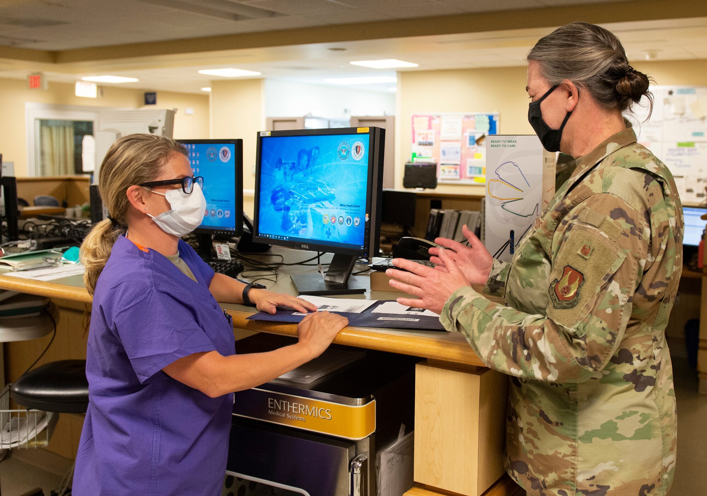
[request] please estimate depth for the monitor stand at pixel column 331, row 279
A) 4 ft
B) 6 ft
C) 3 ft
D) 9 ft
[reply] D) 9 ft
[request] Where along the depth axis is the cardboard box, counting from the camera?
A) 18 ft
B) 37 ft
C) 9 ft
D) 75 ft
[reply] C) 9 ft
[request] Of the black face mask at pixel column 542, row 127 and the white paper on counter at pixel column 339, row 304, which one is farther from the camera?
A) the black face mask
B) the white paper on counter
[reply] B) the white paper on counter
